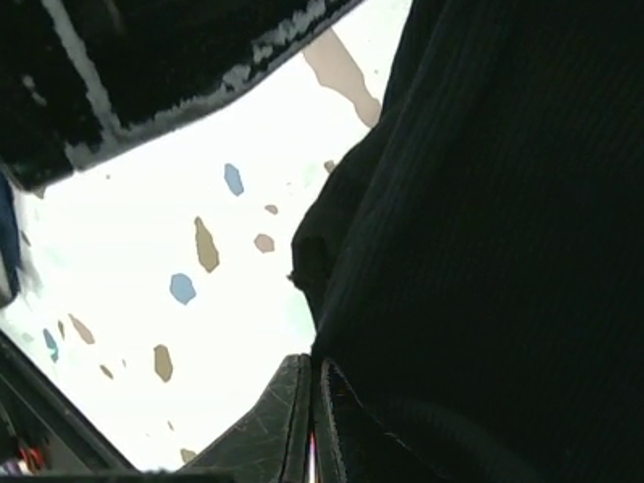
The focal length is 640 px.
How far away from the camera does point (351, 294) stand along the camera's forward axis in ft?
0.462

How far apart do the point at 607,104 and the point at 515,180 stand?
0.066 feet

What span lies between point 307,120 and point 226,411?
124 mm

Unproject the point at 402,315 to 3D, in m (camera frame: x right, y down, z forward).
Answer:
(0.017, 0.016, 0.137)

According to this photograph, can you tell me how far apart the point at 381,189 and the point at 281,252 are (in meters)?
0.060

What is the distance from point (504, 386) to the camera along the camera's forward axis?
13.0cm

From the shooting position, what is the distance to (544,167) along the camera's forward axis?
114 mm

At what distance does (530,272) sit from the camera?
0.120 meters

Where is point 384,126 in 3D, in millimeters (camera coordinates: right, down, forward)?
(14, -25, 143)

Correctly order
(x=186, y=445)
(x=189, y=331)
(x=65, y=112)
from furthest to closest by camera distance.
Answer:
(x=186, y=445) > (x=189, y=331) > (x=65, y=112)

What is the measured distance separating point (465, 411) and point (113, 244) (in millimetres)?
161

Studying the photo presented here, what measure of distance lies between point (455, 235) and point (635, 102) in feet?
0.130

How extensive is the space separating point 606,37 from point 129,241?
0.182m

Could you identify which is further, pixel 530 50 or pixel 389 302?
pixel 389 302

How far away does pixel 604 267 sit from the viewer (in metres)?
0.112

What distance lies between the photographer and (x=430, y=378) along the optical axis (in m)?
0.140

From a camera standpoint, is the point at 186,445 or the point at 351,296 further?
the point at 186,445

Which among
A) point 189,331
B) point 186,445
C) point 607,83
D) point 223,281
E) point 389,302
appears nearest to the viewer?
point 607,83

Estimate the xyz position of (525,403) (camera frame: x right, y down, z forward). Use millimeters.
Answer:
(42, 33, 128)

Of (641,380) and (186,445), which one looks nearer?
(641,380)

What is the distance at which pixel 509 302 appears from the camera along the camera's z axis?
12.4cm

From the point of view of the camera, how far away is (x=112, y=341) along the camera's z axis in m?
0.278

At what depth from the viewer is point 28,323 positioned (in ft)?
1.101
